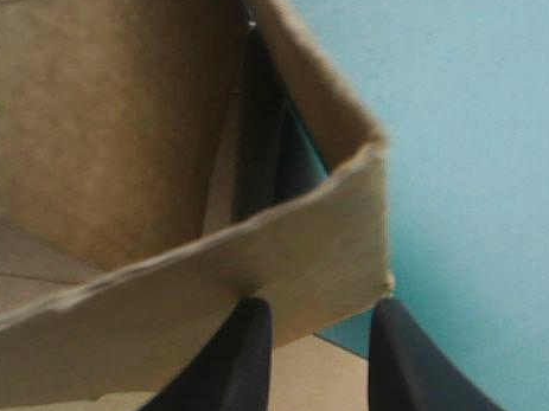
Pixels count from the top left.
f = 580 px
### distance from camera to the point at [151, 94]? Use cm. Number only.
13.4

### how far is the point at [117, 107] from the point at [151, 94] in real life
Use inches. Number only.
0.5

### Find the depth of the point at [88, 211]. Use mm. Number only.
114

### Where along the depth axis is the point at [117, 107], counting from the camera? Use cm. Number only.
12.1

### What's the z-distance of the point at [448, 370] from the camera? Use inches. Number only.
3.5

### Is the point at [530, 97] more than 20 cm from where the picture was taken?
Yep

